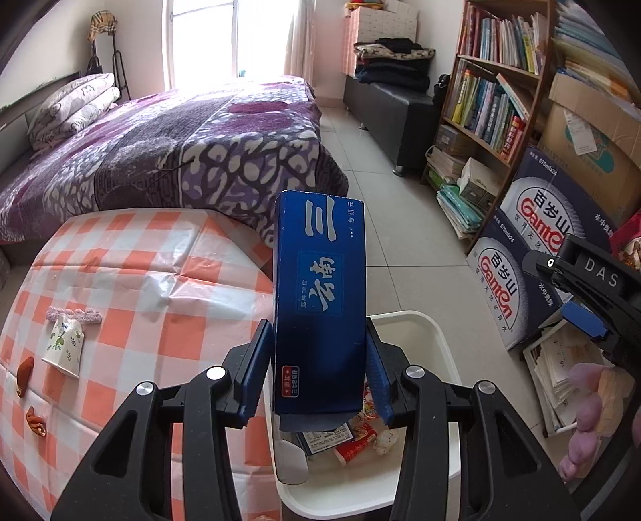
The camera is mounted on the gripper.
Give me the depth of pixel (250, 103). I need it in cm. Return JSON.
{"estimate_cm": 64.0}
How far apart are pixel (172, 165) and pixel (167, 335) in real space, point to point, in cm? Return JSON.
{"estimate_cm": 34.6}
How much farther off is pixel (363, 131) than pixel (167, 335), in cm? Return JSON.
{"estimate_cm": 129.6}
What's the range from the camera to pixel (322, 459), in cm? Return JSON.
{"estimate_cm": 36.0}
please estimate depth for pixel (320, 380)
I need it in cm. Return JSON.
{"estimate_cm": 9.6}
please estimate depth for pixel (172, 165)
I need it in cm. Return JSON.
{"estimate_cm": 41.0}
Quick one: depth of pixel (235, 204), in cm? Return JSON.
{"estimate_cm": 45.6}
dist pixel (235, 204) to pixel (363, 131), in cm? Return JSON.
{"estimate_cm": 145.5}
